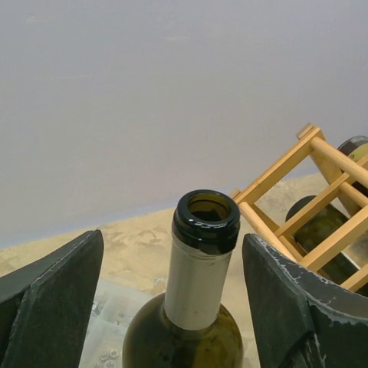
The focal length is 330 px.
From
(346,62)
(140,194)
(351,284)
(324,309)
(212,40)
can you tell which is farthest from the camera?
(346,62)

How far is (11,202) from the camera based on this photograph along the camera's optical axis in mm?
469

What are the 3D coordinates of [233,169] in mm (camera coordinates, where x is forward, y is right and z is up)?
(641, 96, 27)

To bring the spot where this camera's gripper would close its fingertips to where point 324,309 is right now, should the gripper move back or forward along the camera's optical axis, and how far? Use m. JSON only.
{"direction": "back", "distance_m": 0.080}

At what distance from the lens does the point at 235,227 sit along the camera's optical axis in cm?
14.1

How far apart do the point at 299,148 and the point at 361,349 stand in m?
0.320

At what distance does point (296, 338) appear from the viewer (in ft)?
0.257

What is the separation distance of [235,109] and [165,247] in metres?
0.259

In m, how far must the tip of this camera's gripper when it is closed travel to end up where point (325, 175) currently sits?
0.325

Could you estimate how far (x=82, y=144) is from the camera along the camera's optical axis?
1.550ft

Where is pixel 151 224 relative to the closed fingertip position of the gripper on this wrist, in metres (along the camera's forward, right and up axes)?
(0.415, -0.050, -0.043)

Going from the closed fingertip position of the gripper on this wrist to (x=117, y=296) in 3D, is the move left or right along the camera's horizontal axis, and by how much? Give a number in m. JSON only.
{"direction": "left", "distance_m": 0.073}

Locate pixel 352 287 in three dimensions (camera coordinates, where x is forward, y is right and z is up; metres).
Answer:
(0.350, 0.181, -0.112)

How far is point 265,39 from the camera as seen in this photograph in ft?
1.694

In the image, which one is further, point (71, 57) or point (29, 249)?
point (29, 249)

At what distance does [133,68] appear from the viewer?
44.7 cm

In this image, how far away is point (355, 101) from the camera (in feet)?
2.287

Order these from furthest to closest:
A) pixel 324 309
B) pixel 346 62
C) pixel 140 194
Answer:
pixel 346 62 > pixel 140 194 > pixel 324 309

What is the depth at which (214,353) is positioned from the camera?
178 millimetres

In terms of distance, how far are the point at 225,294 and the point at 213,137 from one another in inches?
10.34

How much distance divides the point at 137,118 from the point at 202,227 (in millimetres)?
382

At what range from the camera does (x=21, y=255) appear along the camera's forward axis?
48.2cm

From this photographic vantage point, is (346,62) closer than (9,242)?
No

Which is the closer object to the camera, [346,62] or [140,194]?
[140,194]

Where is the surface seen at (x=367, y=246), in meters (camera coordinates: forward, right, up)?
(0.390, 0.220, -0.075)

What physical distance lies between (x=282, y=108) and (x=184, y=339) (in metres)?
0.526

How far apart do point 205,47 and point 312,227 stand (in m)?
0.296
